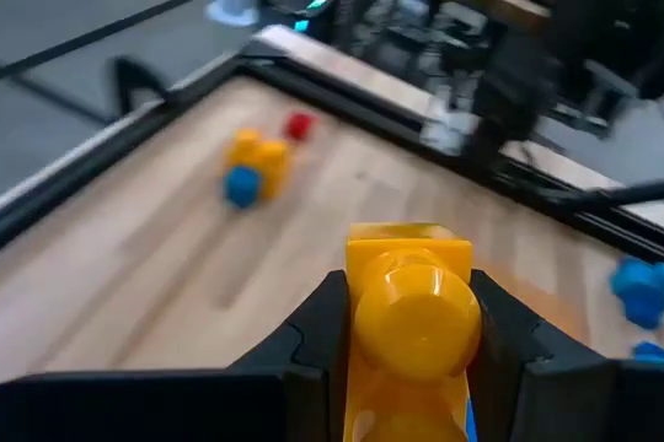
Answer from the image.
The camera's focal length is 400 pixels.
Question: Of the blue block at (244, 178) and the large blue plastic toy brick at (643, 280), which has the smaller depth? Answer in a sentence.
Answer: Depth-wise, of the blue block at (244, 178) and the large blue plastic toy brick at (643, 280), the nearer is the blue block.

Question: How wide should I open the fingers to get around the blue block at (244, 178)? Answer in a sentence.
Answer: The width of the blue block at (244, 178) is 3.5 cm.

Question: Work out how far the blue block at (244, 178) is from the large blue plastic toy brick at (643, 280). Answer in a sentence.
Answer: The actual distance between the blue block at (244, 178) and the large blue plastic toy brick at (643, 280) is close to 46.9 cm.

